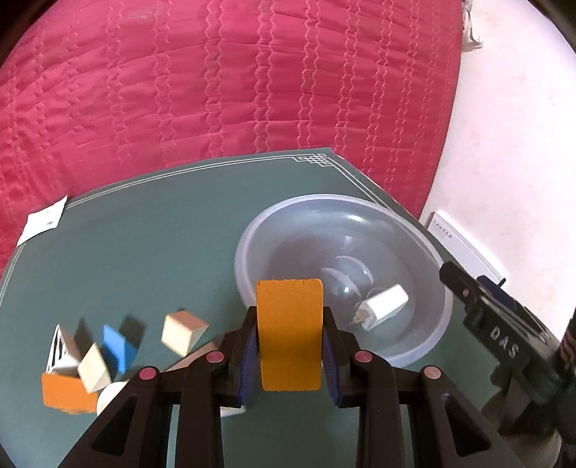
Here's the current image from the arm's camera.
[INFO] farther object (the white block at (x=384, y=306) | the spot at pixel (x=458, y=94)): the spot at pixel (x=458, y=94)
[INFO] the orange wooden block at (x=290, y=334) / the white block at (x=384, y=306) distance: 11.9 cm
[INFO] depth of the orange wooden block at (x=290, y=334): 9.6 cm
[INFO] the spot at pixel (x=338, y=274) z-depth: 24.0 cm
